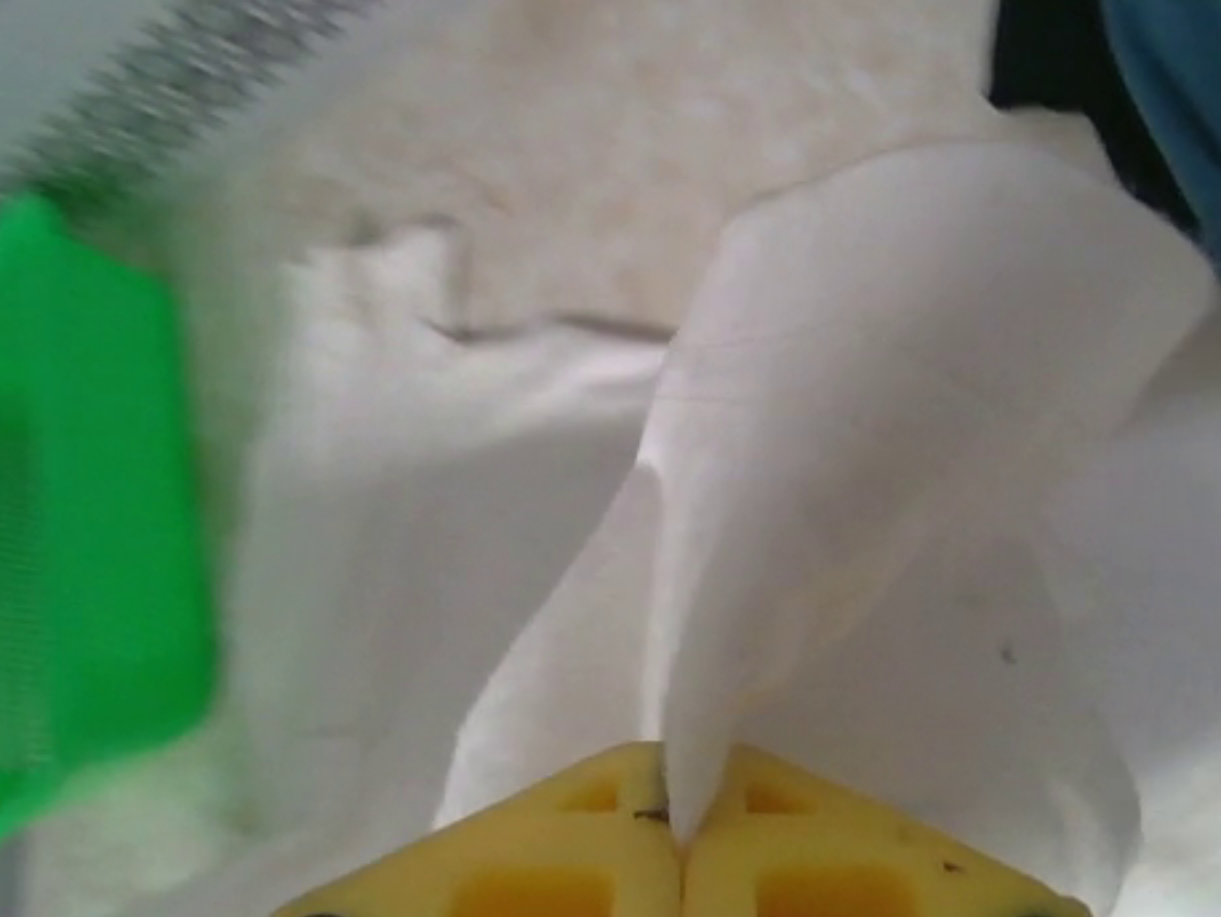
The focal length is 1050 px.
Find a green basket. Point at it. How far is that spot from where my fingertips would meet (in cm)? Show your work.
Where the fingertips would meet: at (687, 802), depth ≈ 9.3 cm
Green basket: at (49, 649), depth ≈ 51.7 cm
Ahead = object depth − fingertip depth = 51.7 − 9.3 = 42.4 cm
Right of the fingertips ≈ -31.4 cm
Down from the fingertips ≈ 8.6 cm
Distance = √(ahead² + right² + down²) = √(42.4² + (-31.4)² + 8.6²) = 53.5 cm
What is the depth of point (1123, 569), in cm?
29.6
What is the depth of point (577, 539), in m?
0.432
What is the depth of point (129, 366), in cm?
62.4
